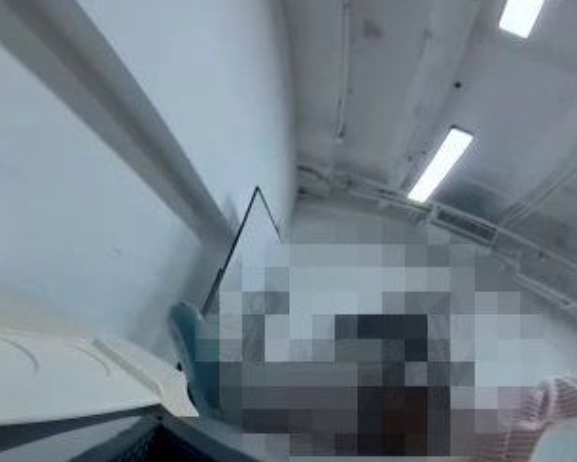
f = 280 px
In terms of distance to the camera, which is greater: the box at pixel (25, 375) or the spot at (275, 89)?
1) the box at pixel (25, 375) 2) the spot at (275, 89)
2
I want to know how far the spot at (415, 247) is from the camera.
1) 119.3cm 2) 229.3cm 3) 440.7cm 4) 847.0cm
3
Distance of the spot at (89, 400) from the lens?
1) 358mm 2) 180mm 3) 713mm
2
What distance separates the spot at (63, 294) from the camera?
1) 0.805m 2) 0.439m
1
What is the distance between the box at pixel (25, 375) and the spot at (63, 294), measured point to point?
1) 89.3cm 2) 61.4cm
1
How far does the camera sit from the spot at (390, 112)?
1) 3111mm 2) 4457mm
1
